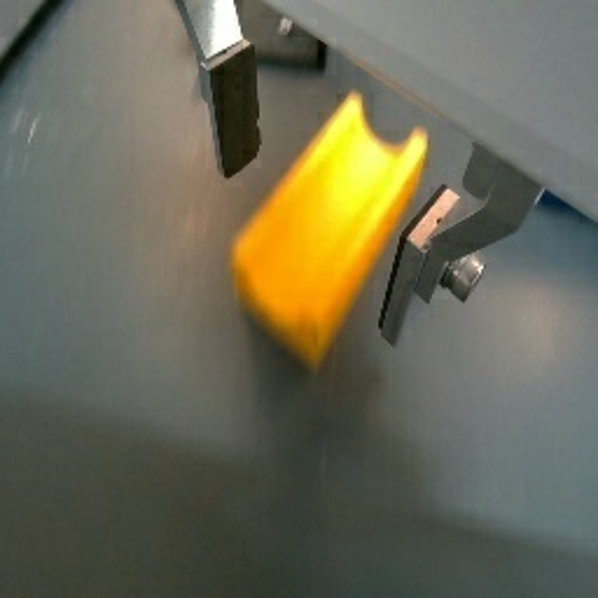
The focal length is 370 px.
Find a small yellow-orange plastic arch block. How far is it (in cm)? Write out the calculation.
Location: (302, 262)
Edges: (271, 196), (377, 255)
Apparent size = √((377 − 271)² + (255 − 196)²) = 121 px
Actual size ≈ 5.3 cm
Depth = focal length × actual size / apparent size = 370 × 5.3 / 121 = 16.2 cm
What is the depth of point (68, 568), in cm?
13.3
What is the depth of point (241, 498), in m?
0.142
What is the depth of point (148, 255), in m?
0.193
